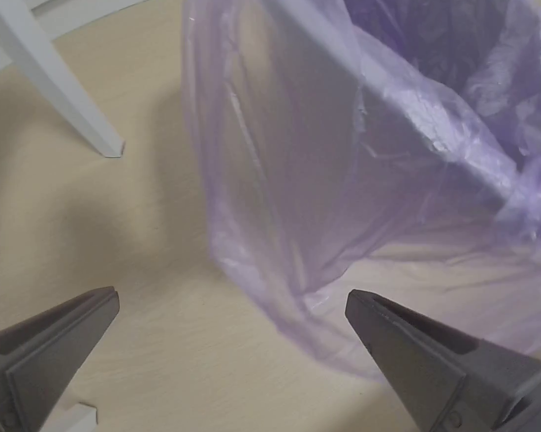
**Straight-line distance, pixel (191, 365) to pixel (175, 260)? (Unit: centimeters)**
11.6

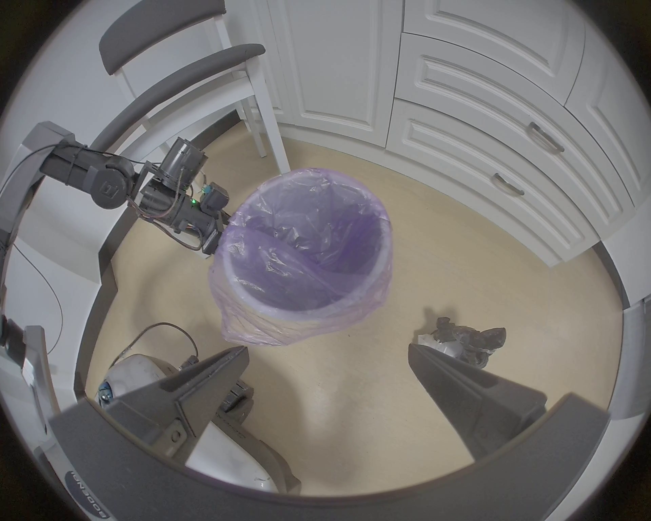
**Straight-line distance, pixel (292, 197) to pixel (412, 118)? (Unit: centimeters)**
43.6

